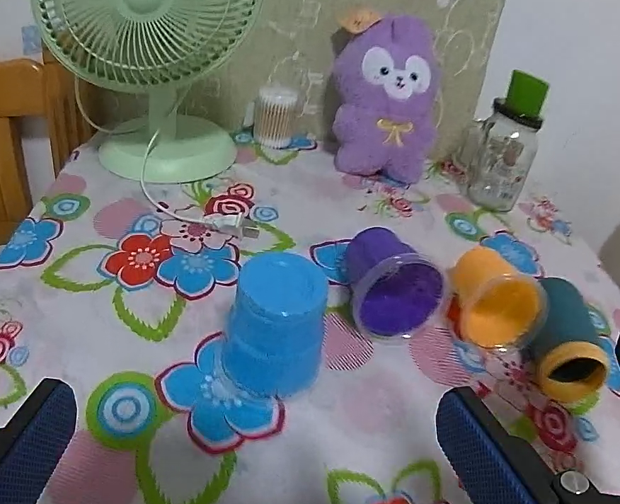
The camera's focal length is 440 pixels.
- Going by depth from the camera, is the spot at (422, 384) the nearer one relative to the spot at (184, 62)? Yes or no?
- Yes.
- For the spot at (315, 221) and the spot at (197, 264), whose distance to the camera is larger?
- The spot at (315, 221).
- From this vantage point, how far off is the spot at (596, 463)?
- 26.3 centimetres.
- How far does the camera sit from the spot at (349, 267)?
- 35.2 centimetres.
- 4 centimetres — is the spot at (518, 488) closer than that to the camera? Yes or no?
- No.
